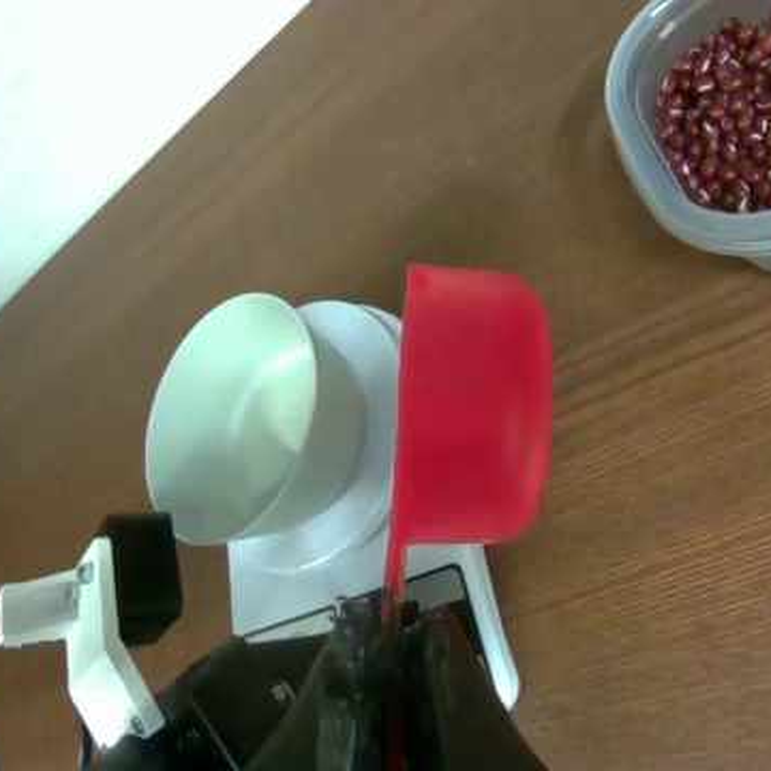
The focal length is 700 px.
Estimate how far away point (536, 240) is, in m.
0.350
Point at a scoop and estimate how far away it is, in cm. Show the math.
Position in the image: (474, 399)
Edges: (397, 429), (549, 440)
Apparent span = sqrt((549 - 397)^2 + (440 - 429)^2) = 152 px
Actual span: about 2.3 cm
Distance = focal length * actual span / apparent span = 700 * 2.3 / 152 = 10.6 cm
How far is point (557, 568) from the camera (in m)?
0.296
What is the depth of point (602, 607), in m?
0.280
